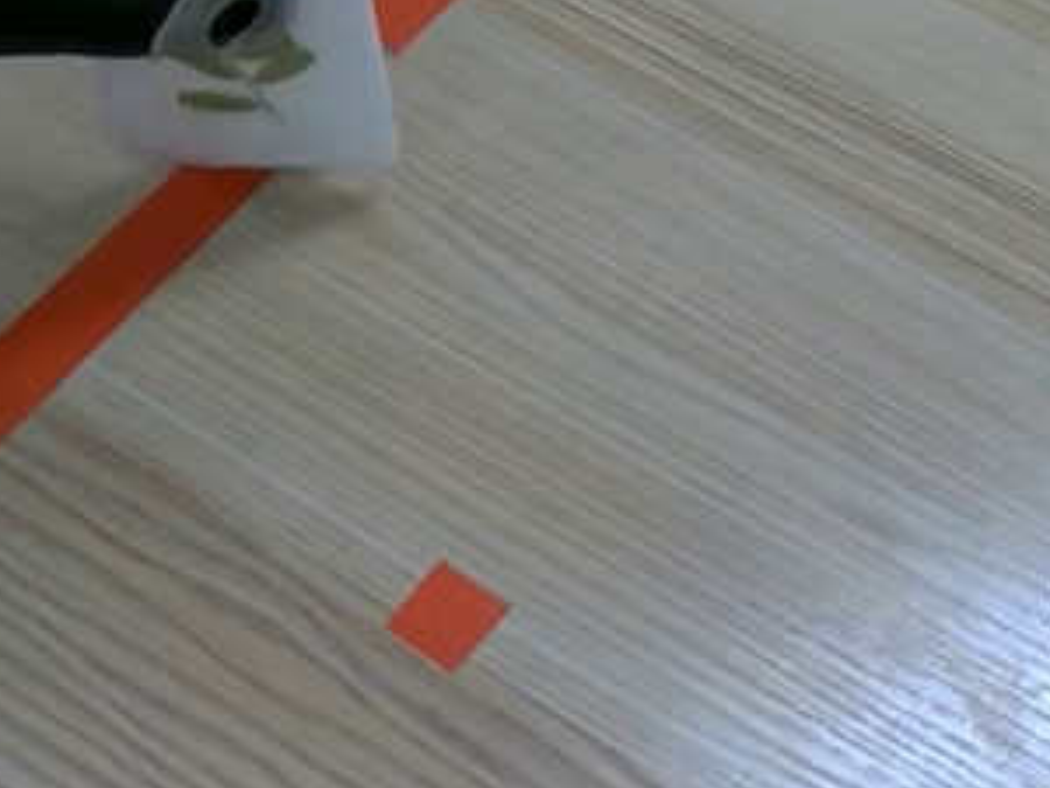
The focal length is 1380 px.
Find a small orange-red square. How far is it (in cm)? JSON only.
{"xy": [449, 614], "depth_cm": 30.6}
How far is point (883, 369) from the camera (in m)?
0.350
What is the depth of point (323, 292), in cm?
33.7
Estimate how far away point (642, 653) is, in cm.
30.8
